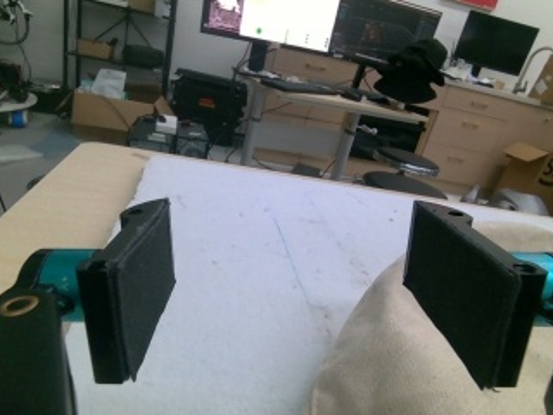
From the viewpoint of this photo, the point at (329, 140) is 2.13 m away.
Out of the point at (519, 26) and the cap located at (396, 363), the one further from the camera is the point at (519, 26).
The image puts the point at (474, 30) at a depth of 3.12 m.
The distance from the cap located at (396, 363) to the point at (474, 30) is 3.67 m.
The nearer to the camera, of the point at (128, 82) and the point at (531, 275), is the point at (531, 275).
